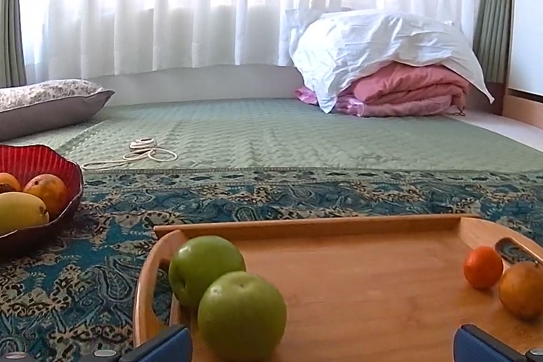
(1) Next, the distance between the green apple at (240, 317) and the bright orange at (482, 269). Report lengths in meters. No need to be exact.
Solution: 0.22 m
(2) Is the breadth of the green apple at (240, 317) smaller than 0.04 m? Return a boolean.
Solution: false
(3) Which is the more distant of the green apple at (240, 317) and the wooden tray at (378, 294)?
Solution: the wooden tray
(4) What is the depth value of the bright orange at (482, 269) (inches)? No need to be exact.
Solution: 14 in
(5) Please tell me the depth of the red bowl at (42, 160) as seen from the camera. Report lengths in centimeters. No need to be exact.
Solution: 48 cm
